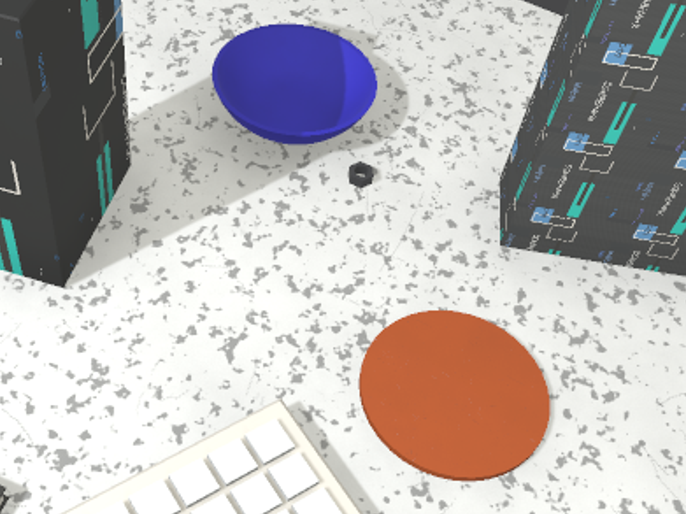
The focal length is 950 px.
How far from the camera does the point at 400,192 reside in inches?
21.27

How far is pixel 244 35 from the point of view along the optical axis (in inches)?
22.16

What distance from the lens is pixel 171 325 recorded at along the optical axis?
0.464 m

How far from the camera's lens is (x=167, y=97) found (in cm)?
56.3

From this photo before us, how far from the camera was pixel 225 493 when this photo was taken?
40.0 cm

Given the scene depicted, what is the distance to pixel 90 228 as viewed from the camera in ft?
1.589

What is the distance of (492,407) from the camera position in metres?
0.456

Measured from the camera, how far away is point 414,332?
47.7 cm
